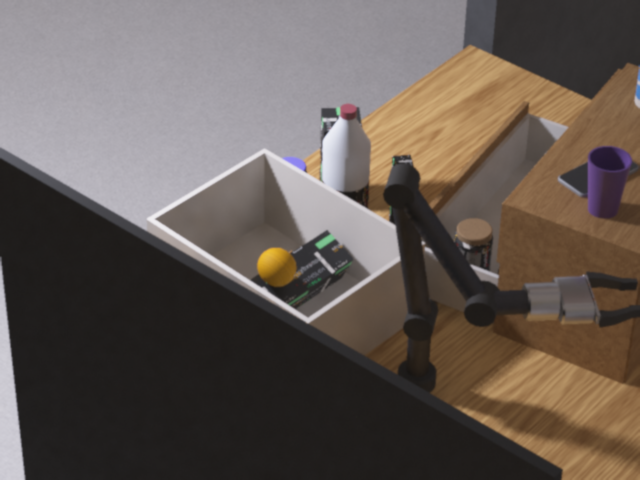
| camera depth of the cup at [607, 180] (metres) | 3.23 |
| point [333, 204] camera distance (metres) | 3.55 |
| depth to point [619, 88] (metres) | 3.60 |
